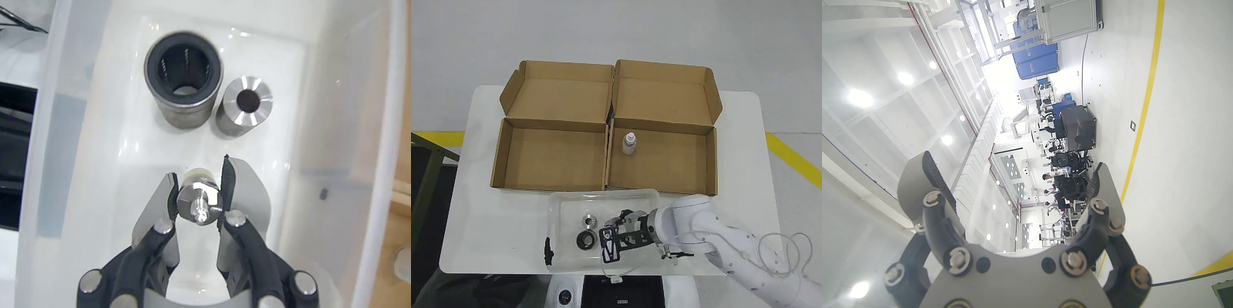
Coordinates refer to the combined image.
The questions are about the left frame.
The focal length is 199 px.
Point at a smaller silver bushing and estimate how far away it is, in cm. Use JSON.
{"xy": [245, 106], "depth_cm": 15.7}
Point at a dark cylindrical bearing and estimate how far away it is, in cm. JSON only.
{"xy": [183, 83], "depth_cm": 18.2}
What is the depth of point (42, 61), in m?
0.405
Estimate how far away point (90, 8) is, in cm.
12.4
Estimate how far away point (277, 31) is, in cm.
18.9
